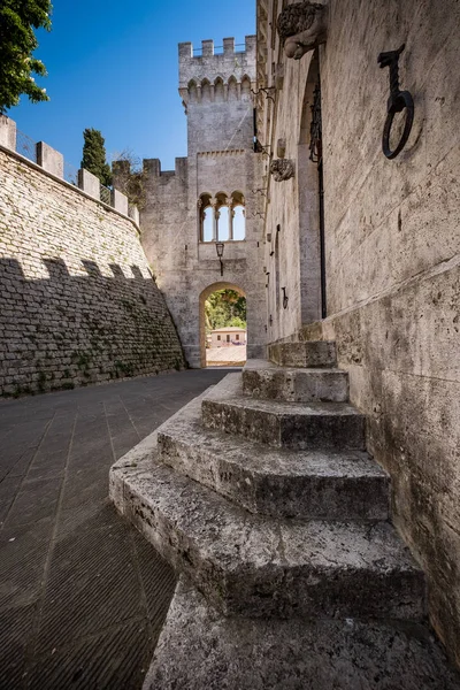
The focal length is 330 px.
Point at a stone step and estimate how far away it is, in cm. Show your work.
Pixel: (269, 552)
Edge pixels: (115, 501), (423, 603)
Apparent size = √((423 - 115)² + (603 - 501)²) = 324 px
True size ≈ 113.7 cm
Depth = focal length · true size / apparent size = 330 · 113.7 / 324 = 115.8 cm
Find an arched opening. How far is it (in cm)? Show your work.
Pixel: (312, 201)
Edge pixels: (312, 321), (316, 52)
Apparent size = √((316 - 312)² + (321 - 52)²) = 269 px
True size ≈ 275.7 cm
Depth = focal length · true size / apparent size = 330 · 275.7 / 269 = 338.2 cm
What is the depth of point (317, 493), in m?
1.334
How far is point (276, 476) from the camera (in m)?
1.338
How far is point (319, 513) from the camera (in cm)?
134.3
